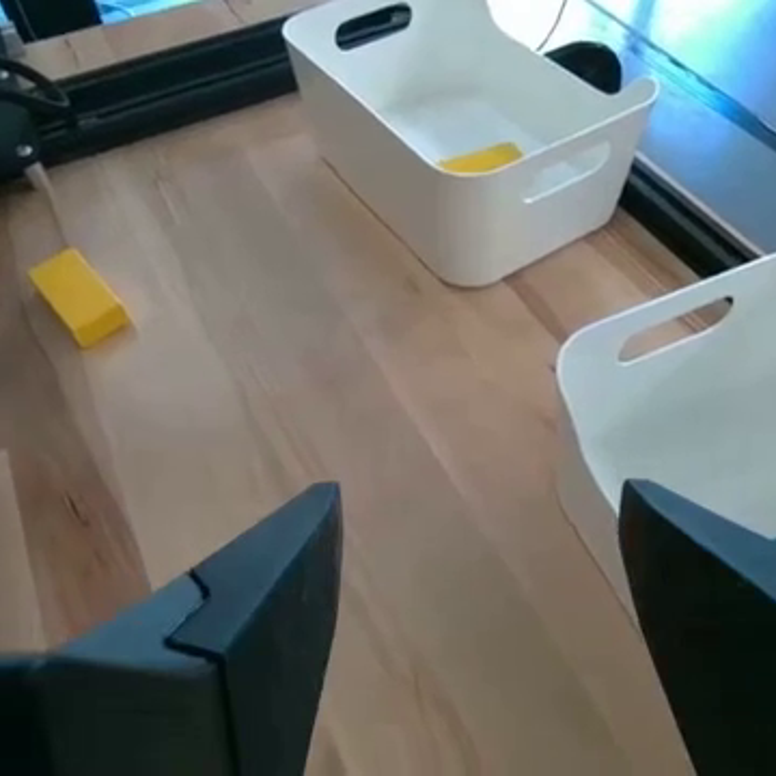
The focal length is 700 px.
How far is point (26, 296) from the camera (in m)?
0.398
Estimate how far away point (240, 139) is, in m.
0.486
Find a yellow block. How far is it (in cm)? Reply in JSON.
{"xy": [72, 287], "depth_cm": 38.2}
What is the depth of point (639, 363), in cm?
29.5
